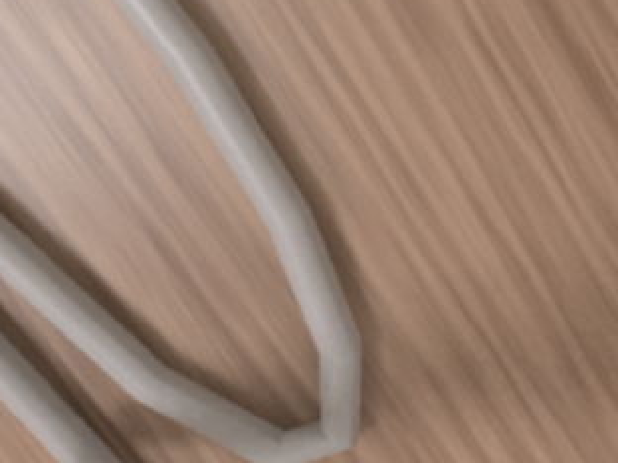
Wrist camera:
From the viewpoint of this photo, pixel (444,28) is 0.096 metres away.
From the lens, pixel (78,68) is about 0.105 metres away.
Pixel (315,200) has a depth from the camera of 0.105 metres.
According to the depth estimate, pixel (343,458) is 0.115 metres from the camera.
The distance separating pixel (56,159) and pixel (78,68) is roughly 0.011 metres.
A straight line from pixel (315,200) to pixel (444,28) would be 0.024 metres long.
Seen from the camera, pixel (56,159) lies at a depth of 0.109 metres.
